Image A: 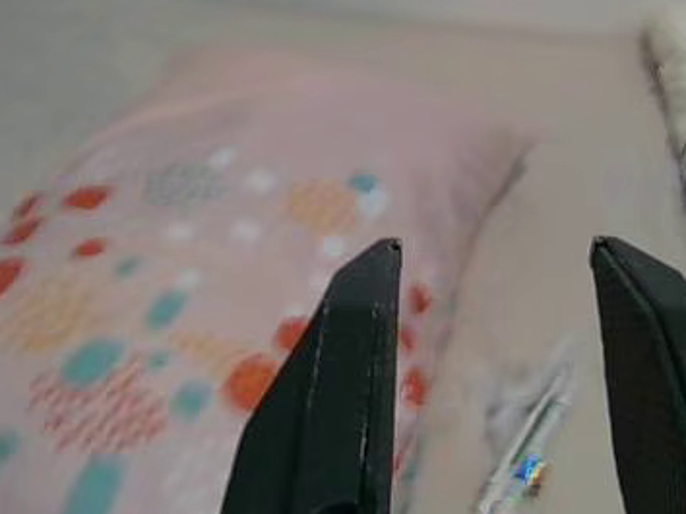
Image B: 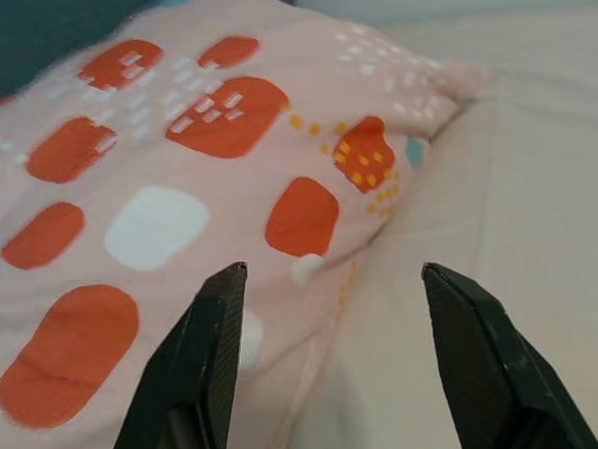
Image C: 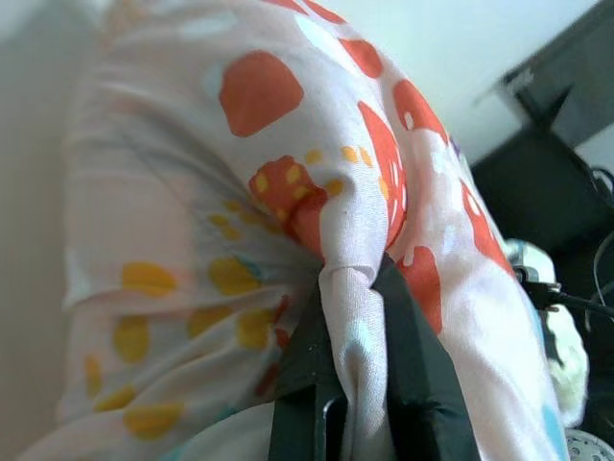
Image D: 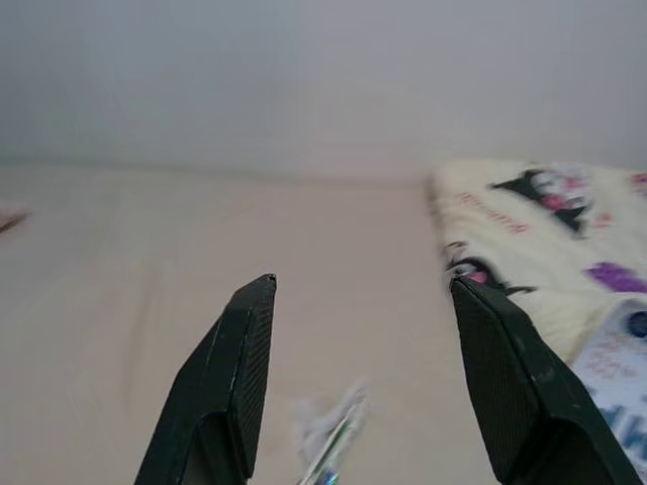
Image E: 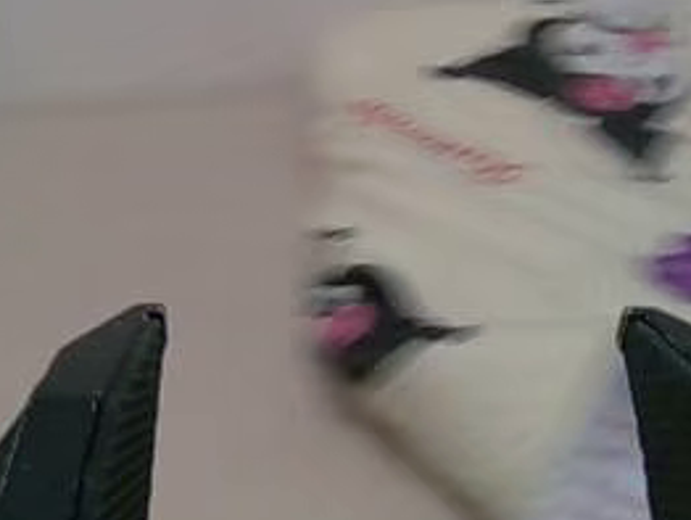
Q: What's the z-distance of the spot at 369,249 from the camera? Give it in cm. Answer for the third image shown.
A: 7.6
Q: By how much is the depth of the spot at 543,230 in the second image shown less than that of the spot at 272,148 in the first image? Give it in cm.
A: 31.7
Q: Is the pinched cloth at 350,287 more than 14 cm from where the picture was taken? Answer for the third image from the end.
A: nope
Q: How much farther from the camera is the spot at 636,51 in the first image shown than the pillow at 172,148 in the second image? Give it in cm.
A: 84.6
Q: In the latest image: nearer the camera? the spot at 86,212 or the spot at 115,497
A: spot at 115,497
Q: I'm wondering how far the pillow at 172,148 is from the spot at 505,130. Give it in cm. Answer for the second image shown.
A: 35.3
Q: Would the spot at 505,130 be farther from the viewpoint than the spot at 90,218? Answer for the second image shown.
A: yep
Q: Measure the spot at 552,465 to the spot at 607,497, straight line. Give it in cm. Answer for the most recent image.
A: 4.9
